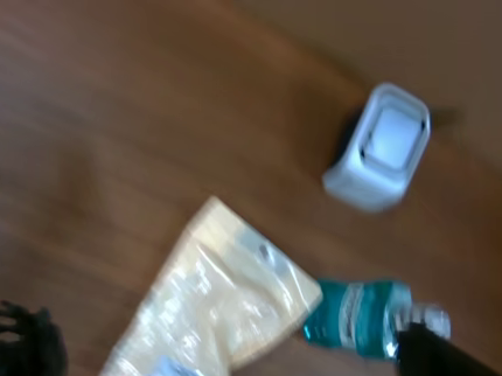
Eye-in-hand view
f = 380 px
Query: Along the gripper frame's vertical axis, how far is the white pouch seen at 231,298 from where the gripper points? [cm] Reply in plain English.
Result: The up/down move of the end effector in its own frame that lines it up with the white pouch seen at 231,298 is 18.7 cm down.
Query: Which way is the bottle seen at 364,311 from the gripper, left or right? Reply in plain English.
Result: To line up with the bottle seen at 364,311, the gripper must shift right.
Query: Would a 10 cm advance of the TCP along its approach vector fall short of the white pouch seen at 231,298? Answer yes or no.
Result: yes
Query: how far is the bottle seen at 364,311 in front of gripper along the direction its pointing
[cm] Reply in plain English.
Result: Looking down the gripper's axis, the fingertips are behind the bottle seen at 364,311 by 20.2 cm.
